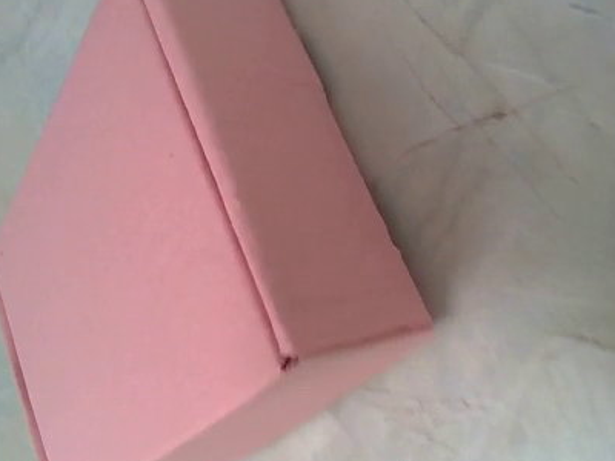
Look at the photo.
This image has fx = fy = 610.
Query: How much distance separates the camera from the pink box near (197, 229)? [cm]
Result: About 12.2 cm from the camera.
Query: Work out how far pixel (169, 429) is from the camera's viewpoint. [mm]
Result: About 135 mm.
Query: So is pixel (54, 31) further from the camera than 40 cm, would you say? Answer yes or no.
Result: no
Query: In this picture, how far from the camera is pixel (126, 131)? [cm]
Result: About 14.3 cm.
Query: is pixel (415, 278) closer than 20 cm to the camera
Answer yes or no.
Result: yes
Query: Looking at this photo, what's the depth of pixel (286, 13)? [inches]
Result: Its depth is about 6.3 in.
